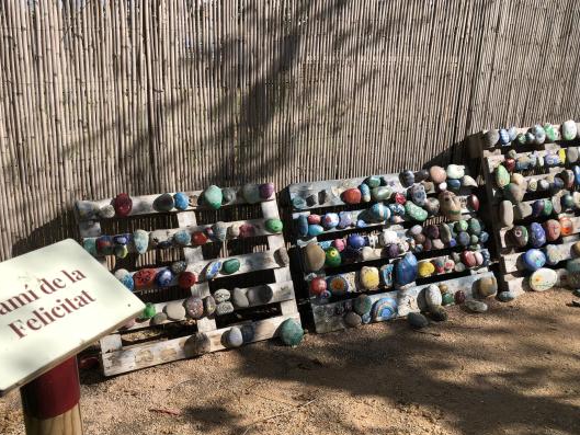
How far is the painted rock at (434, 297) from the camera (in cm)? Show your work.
Opposite edges: (433, 284), (433, 308)
True span ≈ 17.3 cm
Span in pixels = 308 − 284 = 24 px
Focal length ≈ 550 px
Depth = focal length × true span ÷ span in pixels = 550 × 17.3 ÷ 24 = 396.5 cm
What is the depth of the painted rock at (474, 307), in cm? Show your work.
Opposite edges: (463, 304), (488, 308)
True span ≈ 17.9 cm
Span in pixels = √((488 − 463)² + (308 − 304)²) = 25 px
Depth = focal length × true span ÷ span in pixels = 550 × 17.9 ÷ 25 = 393.8 cm
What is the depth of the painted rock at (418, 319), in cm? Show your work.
Opposite edges: (406, 320), (428, 320)
True span ≈ 14.5 cm
Span in pixels = 428 − 406 = 22 px
Depth = focal length × true span ÷ span in pixels = 550 × 14.5 ÷ 22 = 362.5 cm
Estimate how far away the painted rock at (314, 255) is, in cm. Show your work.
Opposite edges: (314, 242), (314, 272)
True span ≈ 19.6 cm
Span in pixels = 272 − 242 = 30 px
Depth = focal length × true span ÷ span in pixels = 550 × 19.6 ÷ 30 = 359.3 cm
